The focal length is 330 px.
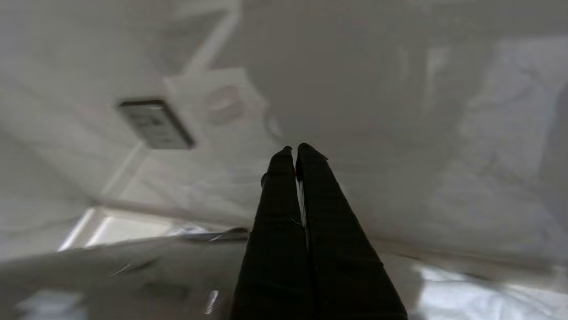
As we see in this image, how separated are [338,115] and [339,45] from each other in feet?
0.255

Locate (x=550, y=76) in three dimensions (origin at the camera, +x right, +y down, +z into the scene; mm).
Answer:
(190, -59, 245)

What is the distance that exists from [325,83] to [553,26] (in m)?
0.166

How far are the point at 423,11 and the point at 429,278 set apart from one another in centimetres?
37.1

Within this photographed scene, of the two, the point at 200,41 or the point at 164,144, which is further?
the point at 164,144

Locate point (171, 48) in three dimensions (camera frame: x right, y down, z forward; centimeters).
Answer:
(-11.8, -11.6, 34.7)

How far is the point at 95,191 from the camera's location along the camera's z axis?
0.760 metres

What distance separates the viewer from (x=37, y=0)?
0.356 meters

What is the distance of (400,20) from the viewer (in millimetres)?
252

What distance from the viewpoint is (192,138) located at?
460mm

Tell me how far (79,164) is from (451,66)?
689 millimetres

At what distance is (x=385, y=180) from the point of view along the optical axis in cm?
39.2

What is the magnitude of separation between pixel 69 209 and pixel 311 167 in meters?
0.825

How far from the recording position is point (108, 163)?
0.614 metres

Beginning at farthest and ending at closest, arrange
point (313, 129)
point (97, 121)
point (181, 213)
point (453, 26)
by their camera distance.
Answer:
1. point (181, 213)
2. point (97, 121)
3. point (313, 129)
4. point (453, 26)

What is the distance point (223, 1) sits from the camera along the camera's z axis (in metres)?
0.287

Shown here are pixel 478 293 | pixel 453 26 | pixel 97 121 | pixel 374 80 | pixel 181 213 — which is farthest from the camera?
pixel 181 213

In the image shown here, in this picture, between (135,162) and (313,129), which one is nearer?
(313,129)

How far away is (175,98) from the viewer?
0.408 metres

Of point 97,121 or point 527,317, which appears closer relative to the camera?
point 527,317

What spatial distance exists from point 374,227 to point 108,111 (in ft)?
1.391

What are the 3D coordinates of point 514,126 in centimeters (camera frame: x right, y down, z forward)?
(19.2, -2.8, 28.4)

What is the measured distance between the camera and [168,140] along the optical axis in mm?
480
